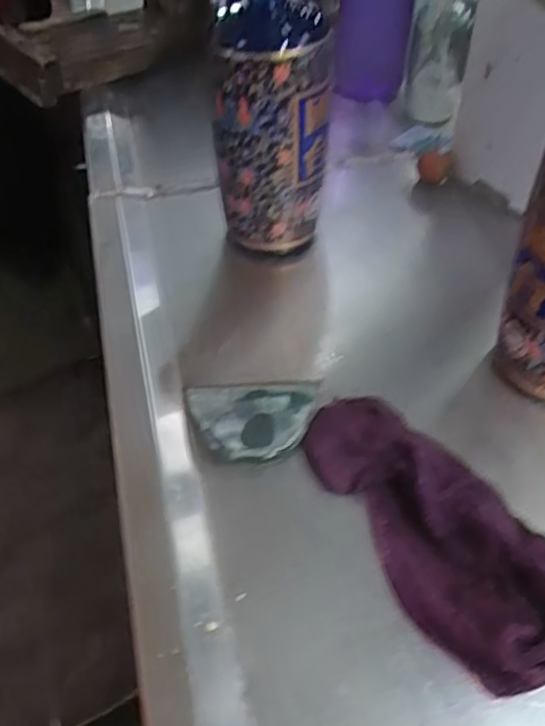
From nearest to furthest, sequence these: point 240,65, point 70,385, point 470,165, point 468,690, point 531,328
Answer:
point 468,690, point 531,328, point 240,65, point 470,165, point 70,385

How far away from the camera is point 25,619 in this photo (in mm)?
950

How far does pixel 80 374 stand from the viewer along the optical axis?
1208 millimetres

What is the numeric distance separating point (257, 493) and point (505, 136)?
35.7cm

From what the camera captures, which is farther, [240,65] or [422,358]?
[422,358]

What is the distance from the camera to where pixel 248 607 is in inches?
13.38

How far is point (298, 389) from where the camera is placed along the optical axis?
42.8cm

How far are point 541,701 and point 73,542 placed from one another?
0.83 metres

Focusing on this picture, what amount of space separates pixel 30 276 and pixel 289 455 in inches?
37.84

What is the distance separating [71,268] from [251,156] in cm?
82.0

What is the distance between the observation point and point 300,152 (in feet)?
1.56

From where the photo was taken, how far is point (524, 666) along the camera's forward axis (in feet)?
0.98

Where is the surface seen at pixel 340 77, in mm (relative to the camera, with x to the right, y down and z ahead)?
(70, -293, 708)

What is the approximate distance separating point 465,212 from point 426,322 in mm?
114

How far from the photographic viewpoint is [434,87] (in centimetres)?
70.8

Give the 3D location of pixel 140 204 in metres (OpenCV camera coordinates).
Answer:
(-0.112, -0.135, 0.587)

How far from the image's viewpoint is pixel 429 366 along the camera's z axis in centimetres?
69.1

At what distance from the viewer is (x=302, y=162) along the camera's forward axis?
0.48 m

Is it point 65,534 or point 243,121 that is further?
point 65,534

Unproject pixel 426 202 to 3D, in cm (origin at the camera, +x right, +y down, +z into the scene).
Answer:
(13.6, -14.2, 61.0)

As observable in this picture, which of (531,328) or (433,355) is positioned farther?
(433,355)

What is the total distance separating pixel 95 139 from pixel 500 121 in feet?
1.35

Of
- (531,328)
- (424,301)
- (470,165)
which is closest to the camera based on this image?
(531,328)
